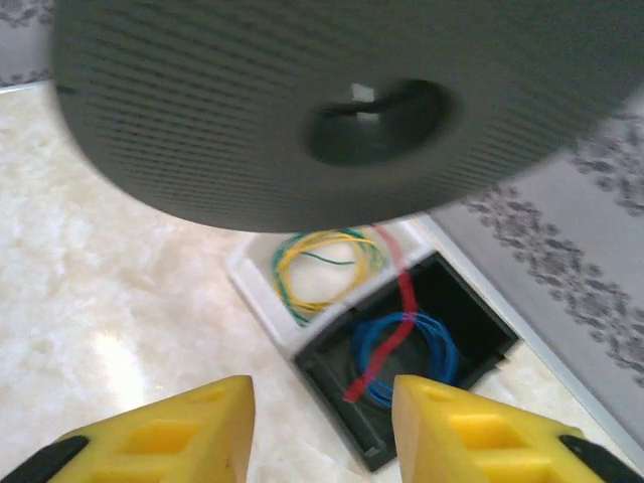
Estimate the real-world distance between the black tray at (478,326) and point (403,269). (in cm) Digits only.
9.7
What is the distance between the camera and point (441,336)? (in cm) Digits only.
40.0
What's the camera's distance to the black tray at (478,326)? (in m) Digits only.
0.397
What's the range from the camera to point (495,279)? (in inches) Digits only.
20.8
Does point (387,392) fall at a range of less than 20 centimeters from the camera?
no
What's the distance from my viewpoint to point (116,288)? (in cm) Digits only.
39.9
